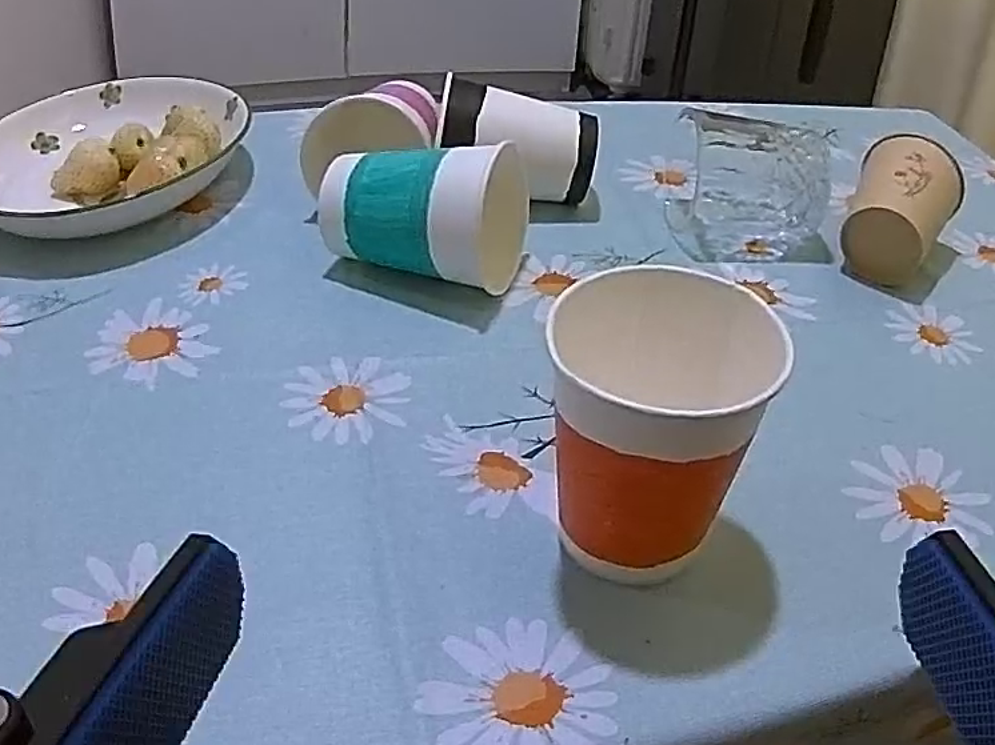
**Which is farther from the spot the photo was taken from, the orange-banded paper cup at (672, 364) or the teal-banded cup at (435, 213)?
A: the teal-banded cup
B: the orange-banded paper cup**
A: the teal-banded cup

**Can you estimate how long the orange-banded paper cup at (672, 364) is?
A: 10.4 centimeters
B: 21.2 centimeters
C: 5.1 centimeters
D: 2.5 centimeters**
A: 10.4 centimeters

